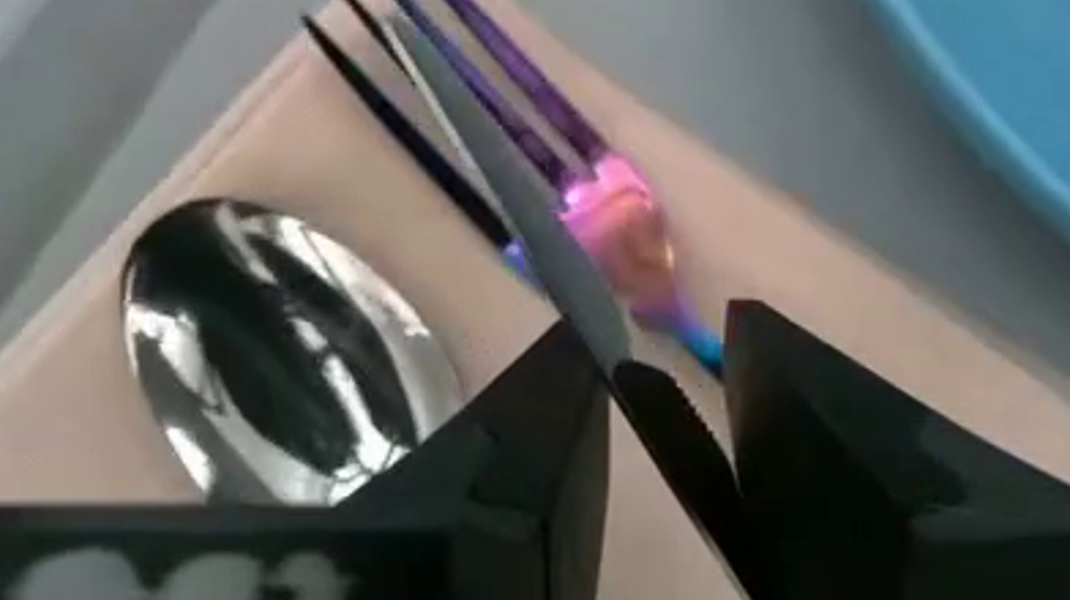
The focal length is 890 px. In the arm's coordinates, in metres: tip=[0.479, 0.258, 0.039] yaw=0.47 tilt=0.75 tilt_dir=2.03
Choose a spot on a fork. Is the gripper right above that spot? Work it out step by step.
Fork: pixel (610, 211)
Spot straight below the gripper: (663, 379)
Error right in the image: about -0.008 m
Error up in the image: about 0.026 m
Image right, in the arm's axes = (cos(yaw), sin(yaw)) = (cos(0.47), sin(0.47)) = (0.892, 0.453)
Image up, in the arm's axes = (-sin(yaw), cos(yaw)) = (-0.453, 0.892)
Move = error right * image right + error up * image up = -0.008 * (0.892, 0.453) + 0.026 * (-0.453, 0.892) = (-0.019, 0.020) m
Goal = tip + move = (0.479, 0.258) + (-0.019, 0.020) = (0.460, 0.278) m
Distance to move = sqrt((-0.019)^2 + 0.020^2) = 0.028 m
Lined up (within 0.02 m)? 0.028 >= 0.02, so no
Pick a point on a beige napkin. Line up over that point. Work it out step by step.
Beige napkin: pixel (39, 437)
Spot straight below the gripper: (663, 379)
Error right in the image: about -0.094 m
Error up in the image: about -0.008 m
Image right, in the arm's axes = (cos(yaw), sin(yaw)) = (cos(0.47), sin(0.47)) = (0.892, 0.453)
Image up, in the arm's axes = (-sin(yaw), cos(yaw)) = (-0.453, 0.892)
Move = error right * image right + error up * image up = -0.094 * (0.892, 0.453) + (-0.008) * (-0.453, 0.892) = (-0.080, -0.050) m
Goal = tip + move = (0.479, 0.258) + (-0.080, -0.050) = (0.399, 0.208) m
Distance to move = sqrt((-0.080)^2 + (-0.050)^2) = 0.094 m
Already lined up (within 0.02 m)? 0.094 >= 0.02, so no
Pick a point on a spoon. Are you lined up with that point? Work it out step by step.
Spoon: pixel (296, 372)
Spot straight below the gripper: (663, 379)
Error right in the image: about -0.053 m
Error up in the image: about 0.000 m
Image right, in the arm's axes = (cos(yaw), sin(yaw)) = (cos(0.47), sin(0.47)) = (0.892, 0.453)
Image up, in the arm's axes = (-sin(yaw), cos(yaw)) = (-0.453, 0.892)
Move = error right * image right + error up * image up = -0.053 * (0.892, 0.453) + 0.000 * (-0.453, 0.892) = (-0.047, -0.024) m
Goal = tip + move = (0.479, 0.258) + (-0.047, -0.024) = (0.432, 0.234) m
Distance to move = sqrt((-0.047)^2 + (-0.024)^2) = 0.053 m
Lined up (within 0.02 m)? 0.053 >= 0.02, so no
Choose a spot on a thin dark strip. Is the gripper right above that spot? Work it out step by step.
Thin dark strip: pixel (375, 99)
Spot straight below the gripper: (663, 379)
Error right in the image: about -0.047 m
Error up in the image: about 0.046 m
Image right, in the arm's axes = (cos(yaw), sin(yaw)) = (cos(0.47), sin(0.47)) = (0.892, 0.453)
Image up, in the arm's axes = (-sin(yaw), cos(yaw)) = (-0.453, 0.892)
Move = error right * image right + error up * image up = -0.047 * (0.892, 0.453) + 0.046 * (-0.453, 0.892) = (-0.063, 0.020) m
Goal = tip + move = (0.479, 0.258) + (-0.063, 0.020) = (0.416, 0.278) m
Distance to move = sqrt((-0.063)^2 + 0.020^2) = 0.066 m
Lined up (within 0.02 m)? 0.066 >= 0.02, so no
